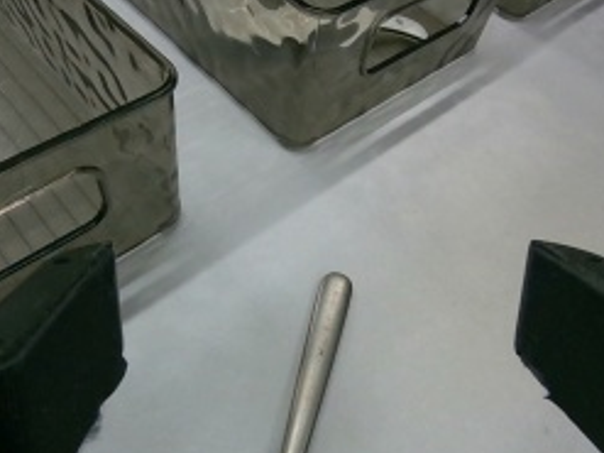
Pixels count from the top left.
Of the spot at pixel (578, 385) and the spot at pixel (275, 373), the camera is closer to the spot at pixel (578, 385).
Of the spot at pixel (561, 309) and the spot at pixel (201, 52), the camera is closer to the spot at pixel (561, 309).
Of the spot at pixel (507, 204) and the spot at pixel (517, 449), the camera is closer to the spot at pixel (517, 449).
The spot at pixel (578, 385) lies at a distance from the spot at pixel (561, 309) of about 1.2 centimetres.
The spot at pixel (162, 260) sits 21.5 centimetres from the camera.
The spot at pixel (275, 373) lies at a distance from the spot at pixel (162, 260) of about 6.5 centimetres.
